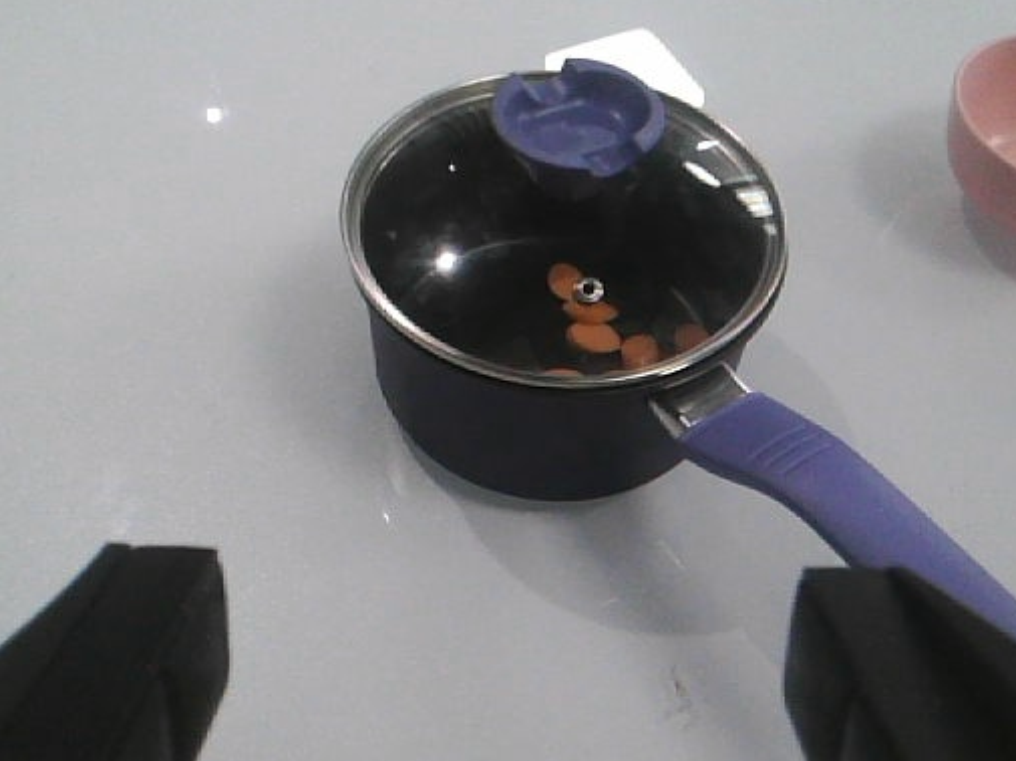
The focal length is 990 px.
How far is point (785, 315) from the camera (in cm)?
48.5
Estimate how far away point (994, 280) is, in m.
0.505
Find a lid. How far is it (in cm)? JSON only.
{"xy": [564, 228], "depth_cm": 49.4}
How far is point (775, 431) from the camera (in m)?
0.323
